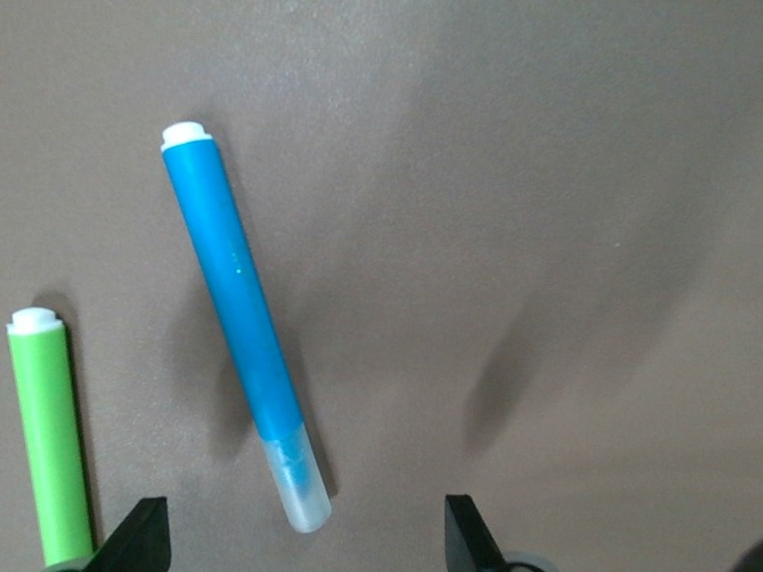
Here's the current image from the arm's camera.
Exercise: find the lateral displacement from the fingertips to the untouched bright blue marker. -> 0.019 m to the left, approximately.
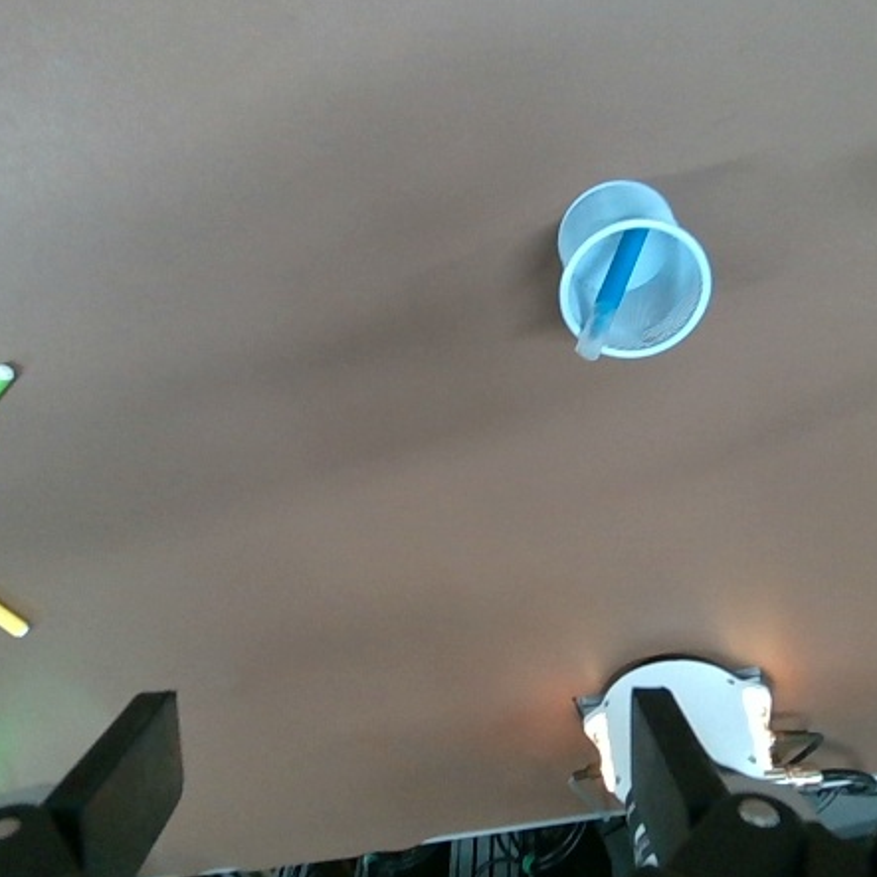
Exercise: find the lateral displacement from the fingertips to the blue marker at (620, 280). -> 0.120 m to the right, approximately.
